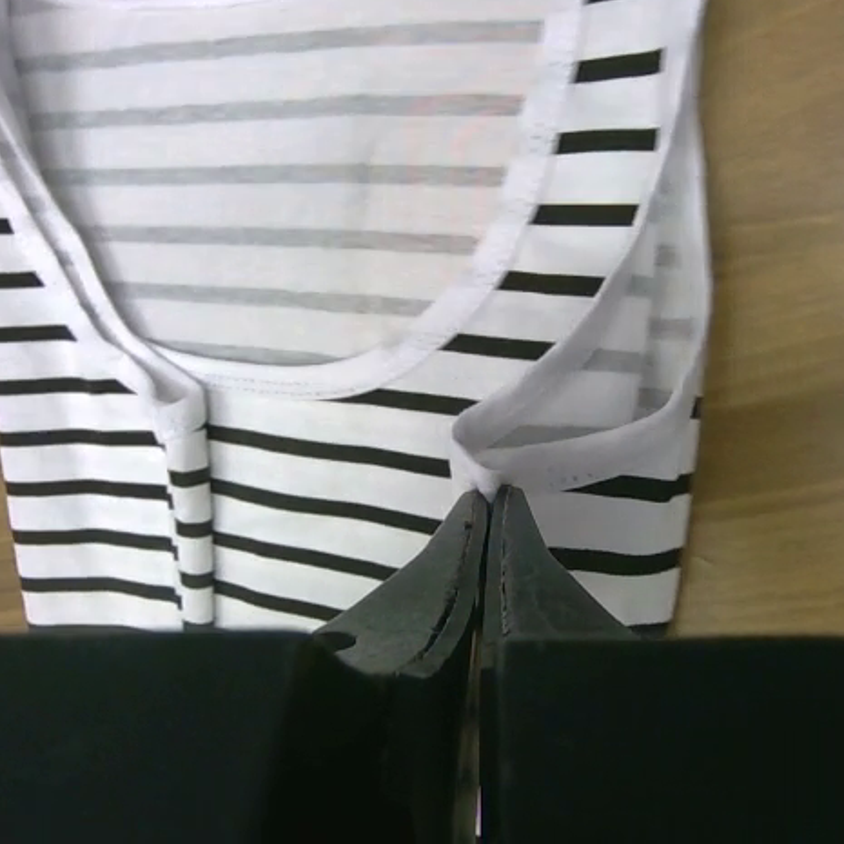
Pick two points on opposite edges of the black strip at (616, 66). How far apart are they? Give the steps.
Physical size ≈ 2.1 cm
Edges: (577, 72), (661, 61)
Size in pixels = √((661 - 577)² + (72 - 61)²) = 85 px
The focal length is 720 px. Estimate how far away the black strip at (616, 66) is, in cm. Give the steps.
Distance from the camera = focal length × physical size / size in pixels = 720 × 2.1 / 85 = 17.8 cm
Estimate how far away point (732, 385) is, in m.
0.18
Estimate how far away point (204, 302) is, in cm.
23.2
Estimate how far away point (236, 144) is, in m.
0.22
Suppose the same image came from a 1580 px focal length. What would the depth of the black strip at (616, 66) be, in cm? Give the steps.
Distance from the camera = focal length × physical size / size in pixels = 1580 × 2.1 / 85 = 39.0 cm
